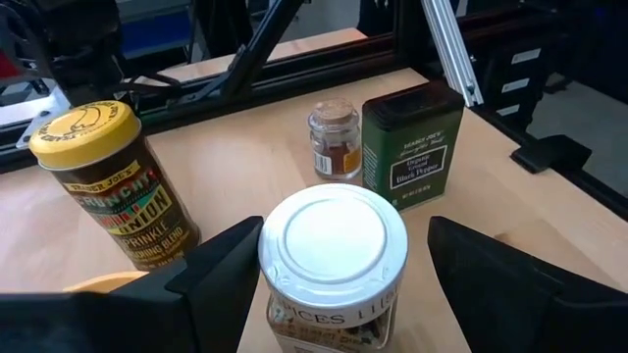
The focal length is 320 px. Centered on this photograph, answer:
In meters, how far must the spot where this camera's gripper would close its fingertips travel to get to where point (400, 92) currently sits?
0.126

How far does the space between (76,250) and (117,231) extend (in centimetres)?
9.1

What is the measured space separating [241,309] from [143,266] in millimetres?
160

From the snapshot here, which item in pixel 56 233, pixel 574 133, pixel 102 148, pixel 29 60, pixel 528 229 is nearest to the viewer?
pixel 102 148

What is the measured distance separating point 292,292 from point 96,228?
0.795 ft

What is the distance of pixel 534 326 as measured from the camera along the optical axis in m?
0.061

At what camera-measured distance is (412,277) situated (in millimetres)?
197

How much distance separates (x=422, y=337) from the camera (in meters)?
0.170

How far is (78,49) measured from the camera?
29.6cm

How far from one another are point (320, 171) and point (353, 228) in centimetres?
17.2

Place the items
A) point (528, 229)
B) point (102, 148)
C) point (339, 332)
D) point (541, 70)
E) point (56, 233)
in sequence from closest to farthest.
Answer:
point (339, 332)
point (102, 148)
point (528, 229)
point (56, 233)
point (541, 70)

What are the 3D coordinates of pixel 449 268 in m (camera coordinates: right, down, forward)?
(0.039, 0.026, 0.092)

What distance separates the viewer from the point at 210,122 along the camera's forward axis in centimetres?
36.1

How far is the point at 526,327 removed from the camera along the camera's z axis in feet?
0.208

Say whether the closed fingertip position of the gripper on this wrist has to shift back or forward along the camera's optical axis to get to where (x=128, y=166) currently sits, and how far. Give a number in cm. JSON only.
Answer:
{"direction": "forward", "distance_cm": 5.7}

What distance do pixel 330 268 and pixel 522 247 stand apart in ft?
0.573

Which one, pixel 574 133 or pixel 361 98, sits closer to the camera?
pixel 361 98

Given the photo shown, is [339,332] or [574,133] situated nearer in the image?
[339,332]

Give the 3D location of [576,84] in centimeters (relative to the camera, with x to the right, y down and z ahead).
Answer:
(149.5, -54.6, 180.7)

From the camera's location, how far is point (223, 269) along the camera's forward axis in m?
0.073

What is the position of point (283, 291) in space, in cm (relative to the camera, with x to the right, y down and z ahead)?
(-0.9, 3.0, 8.5)

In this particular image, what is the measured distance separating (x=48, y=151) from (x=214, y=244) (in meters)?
0.122

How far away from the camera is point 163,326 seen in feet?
0.166

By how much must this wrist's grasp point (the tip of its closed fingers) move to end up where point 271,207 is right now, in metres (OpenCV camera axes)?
(-0.046, 0.003, 0.144)

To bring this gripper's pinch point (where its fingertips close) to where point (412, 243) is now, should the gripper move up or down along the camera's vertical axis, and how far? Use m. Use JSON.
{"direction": "down", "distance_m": 0.024}

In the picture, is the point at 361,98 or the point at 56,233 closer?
the point at 56,233

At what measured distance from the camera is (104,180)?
0.530 ft
